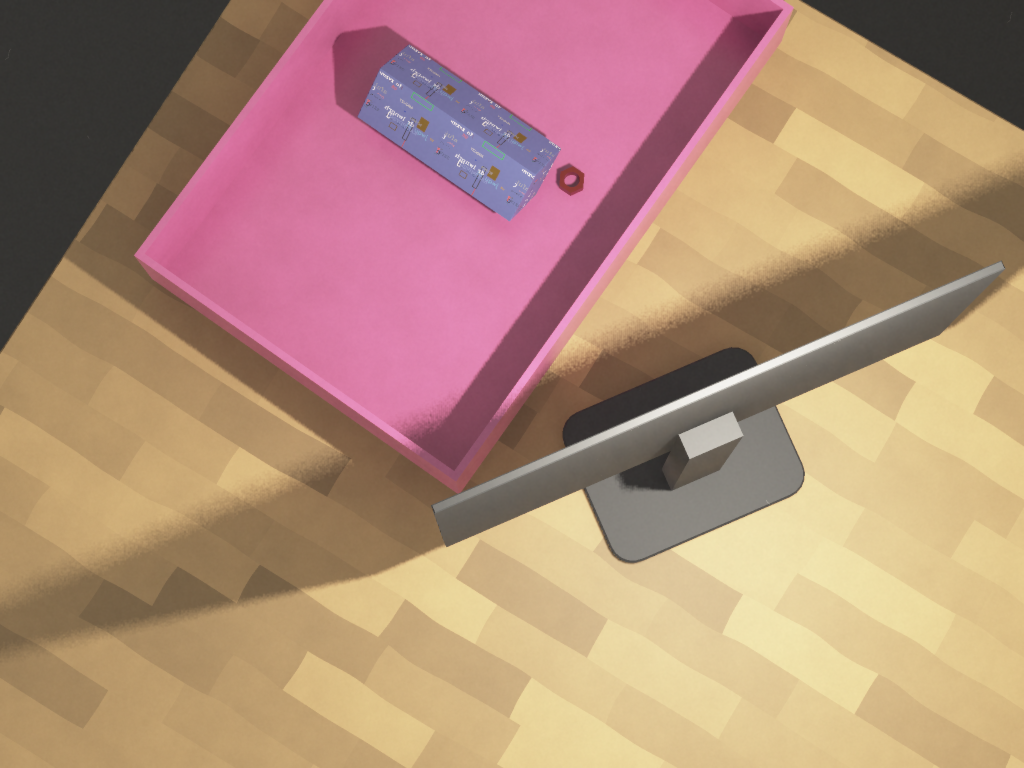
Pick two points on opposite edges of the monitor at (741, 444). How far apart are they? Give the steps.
Physical span ≈ 17.0 cm
Endpoints: (704, 357), (768, 506)
Span in the image = √((768 - 704)² + (506 - 357)²) = 162 px
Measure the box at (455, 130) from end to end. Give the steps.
Physical span ≈ 20.4 cm
Endpoints: (377, 76), (539, 187)
Span in the image = √((539 - 377)² + (187 - 76)²) = 196 px
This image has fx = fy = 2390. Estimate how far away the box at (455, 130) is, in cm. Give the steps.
Distance from the camera = focal length × physical span / span in the image = 2390 × 20.4 / 196 = 248.8 cm
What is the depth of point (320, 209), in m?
2.545
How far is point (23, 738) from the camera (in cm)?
246.3
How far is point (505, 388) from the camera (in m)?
2.515
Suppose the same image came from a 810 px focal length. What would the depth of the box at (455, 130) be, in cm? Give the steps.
Distance from the camera = focal length × physical span / span in the image = 810 × 20.4 / 196 = 84.3 cm
